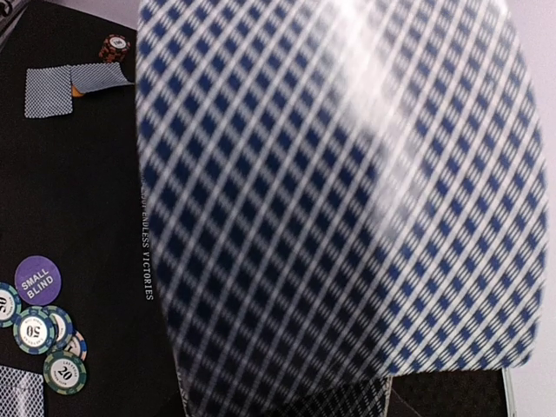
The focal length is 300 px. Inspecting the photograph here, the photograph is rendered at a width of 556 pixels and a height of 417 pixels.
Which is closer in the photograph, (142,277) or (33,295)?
(33,295)

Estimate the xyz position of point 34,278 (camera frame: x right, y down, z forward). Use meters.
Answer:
(-0.221, 0.064, 0.197)

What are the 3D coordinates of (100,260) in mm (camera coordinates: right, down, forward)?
(-177, 52, 251)

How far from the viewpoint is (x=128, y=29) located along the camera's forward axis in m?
0.386

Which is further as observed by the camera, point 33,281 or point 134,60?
point 134,60

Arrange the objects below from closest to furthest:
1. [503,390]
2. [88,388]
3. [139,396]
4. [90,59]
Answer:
[88,388]
[139,396]
[503,390]
[90,59]

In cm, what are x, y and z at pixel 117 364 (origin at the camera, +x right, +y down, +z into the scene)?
(-14.9, 14.5, 21.8)

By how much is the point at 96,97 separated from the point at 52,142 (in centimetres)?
9.2

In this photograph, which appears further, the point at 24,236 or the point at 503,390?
the point at 503,390

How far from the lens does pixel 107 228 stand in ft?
0.883

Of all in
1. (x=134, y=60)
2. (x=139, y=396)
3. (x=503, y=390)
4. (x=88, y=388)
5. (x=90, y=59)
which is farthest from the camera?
(x=134, y=60)

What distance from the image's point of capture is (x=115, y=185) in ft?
0.962

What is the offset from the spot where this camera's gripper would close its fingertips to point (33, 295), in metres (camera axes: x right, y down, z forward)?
(-0.219, 0.026, 0.097)

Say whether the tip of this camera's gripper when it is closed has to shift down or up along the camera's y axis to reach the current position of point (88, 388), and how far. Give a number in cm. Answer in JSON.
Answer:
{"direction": "down", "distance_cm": 10.8}

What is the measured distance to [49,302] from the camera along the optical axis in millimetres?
199

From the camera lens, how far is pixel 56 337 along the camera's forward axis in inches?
7.37

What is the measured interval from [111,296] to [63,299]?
48mm

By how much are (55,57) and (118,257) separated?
0.945 ft

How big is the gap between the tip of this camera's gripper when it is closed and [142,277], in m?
0.232

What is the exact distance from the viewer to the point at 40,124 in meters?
0.248

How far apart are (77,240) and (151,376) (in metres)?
0.150

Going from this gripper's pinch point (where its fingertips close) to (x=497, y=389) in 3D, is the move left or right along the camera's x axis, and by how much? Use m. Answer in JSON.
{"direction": "right", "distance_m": 0.274}

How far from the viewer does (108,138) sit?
0.306m

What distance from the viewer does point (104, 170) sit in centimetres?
29.0

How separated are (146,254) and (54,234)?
10.1 cm

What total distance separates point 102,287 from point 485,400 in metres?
0.472

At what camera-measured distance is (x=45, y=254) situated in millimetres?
213
